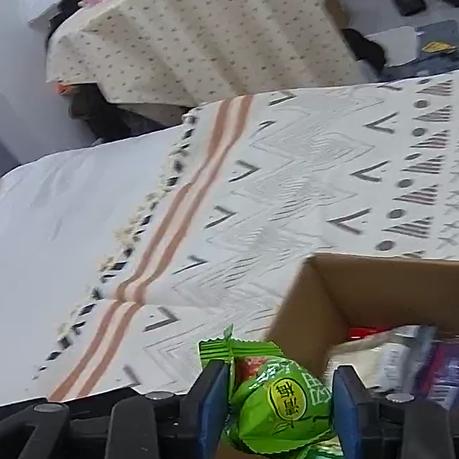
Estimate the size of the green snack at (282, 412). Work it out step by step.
Physical size ~ 2.5 cm
Edges: (246, 448), (317, 379)
Size in the image = sqrt((317 - 246)**2 + (448 - 379)**2) = 99 px
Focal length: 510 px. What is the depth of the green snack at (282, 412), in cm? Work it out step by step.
Depth = focal length * physical size / size in the image = 510 * 2.5 / 99 = 12.9 cm
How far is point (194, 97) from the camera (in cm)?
89.8
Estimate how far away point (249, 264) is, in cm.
54.4
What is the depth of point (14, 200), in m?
1.076
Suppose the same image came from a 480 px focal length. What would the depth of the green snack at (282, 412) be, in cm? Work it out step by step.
Depth = focal length * physical size / size in the image = 480 * 2.5 / 99 = 12.1 cm
